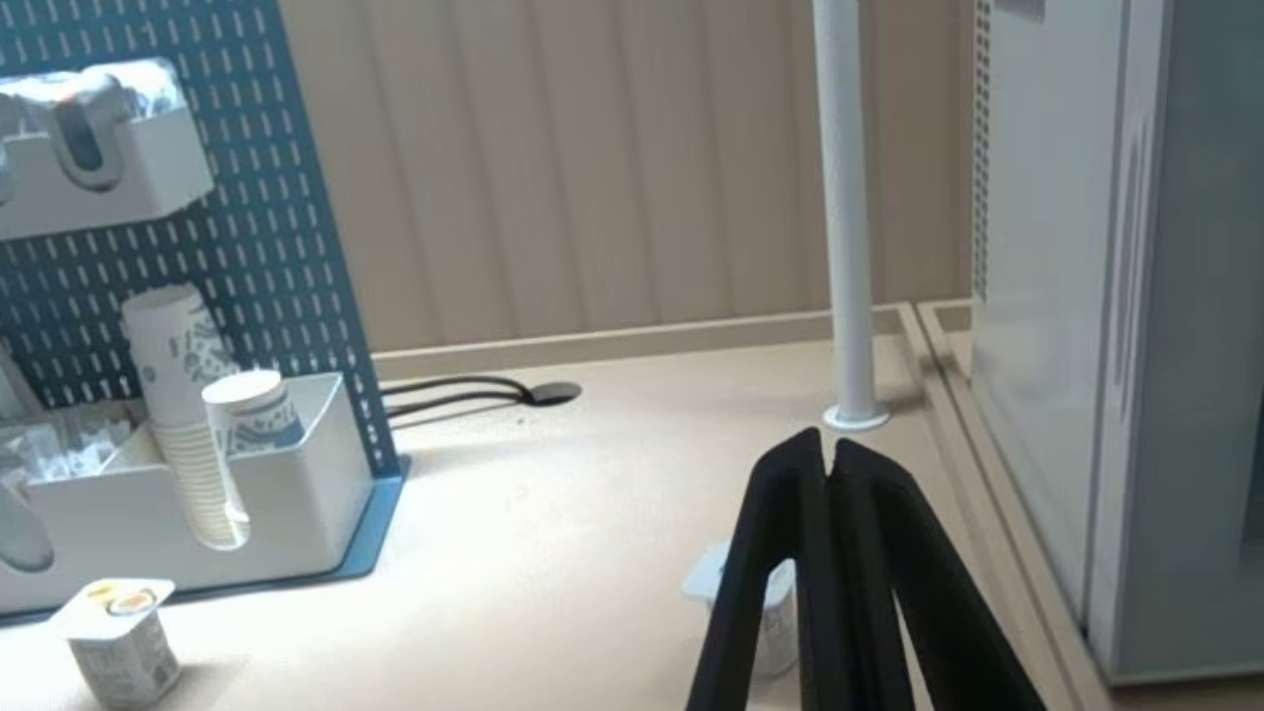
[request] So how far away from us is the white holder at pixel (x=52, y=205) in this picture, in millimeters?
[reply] Around 707 millimeters.
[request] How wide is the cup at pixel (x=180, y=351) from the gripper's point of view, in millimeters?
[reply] Around 61 millimeters, I'd say.
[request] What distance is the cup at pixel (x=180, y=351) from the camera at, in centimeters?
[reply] Estimated at 78.3 centimeters.
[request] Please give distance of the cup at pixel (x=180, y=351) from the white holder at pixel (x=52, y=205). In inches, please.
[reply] 4.7 inches
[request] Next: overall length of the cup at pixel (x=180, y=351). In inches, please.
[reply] Looks like 4.0 inches.
